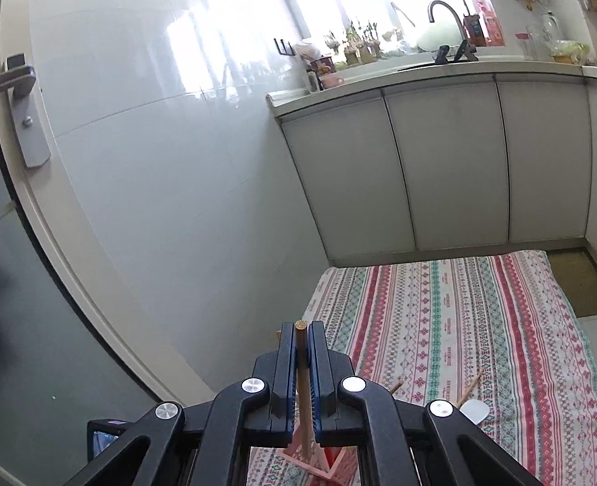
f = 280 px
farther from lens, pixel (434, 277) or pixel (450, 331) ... Pixel (434, 277).
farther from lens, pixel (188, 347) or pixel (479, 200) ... Pixel (479, 200).
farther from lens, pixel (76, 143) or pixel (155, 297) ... Pixel (155, 297).
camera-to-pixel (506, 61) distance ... 22 inches.
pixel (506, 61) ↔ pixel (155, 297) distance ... 46 inches.
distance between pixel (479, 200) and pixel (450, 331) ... 26 inches.
